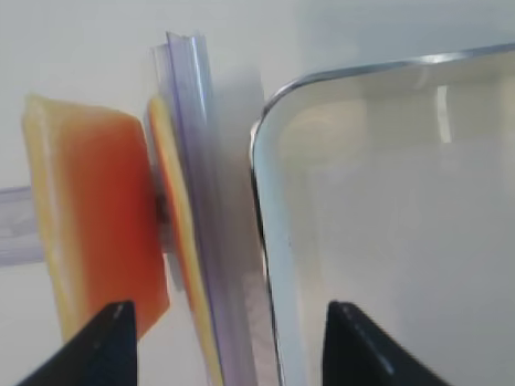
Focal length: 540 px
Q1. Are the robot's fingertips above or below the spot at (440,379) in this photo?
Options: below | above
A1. above

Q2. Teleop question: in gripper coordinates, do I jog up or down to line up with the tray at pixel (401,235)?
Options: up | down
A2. down

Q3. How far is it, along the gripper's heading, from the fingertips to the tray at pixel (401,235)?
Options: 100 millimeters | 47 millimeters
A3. 100 millimeters

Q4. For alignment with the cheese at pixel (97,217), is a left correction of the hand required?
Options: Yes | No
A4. Yes

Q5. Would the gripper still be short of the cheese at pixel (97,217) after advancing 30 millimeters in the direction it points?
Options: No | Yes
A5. Yes

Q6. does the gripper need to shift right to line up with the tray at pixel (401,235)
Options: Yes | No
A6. Yes

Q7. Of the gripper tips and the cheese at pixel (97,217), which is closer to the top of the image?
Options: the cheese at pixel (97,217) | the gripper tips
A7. the cheese at pixel (97,217)

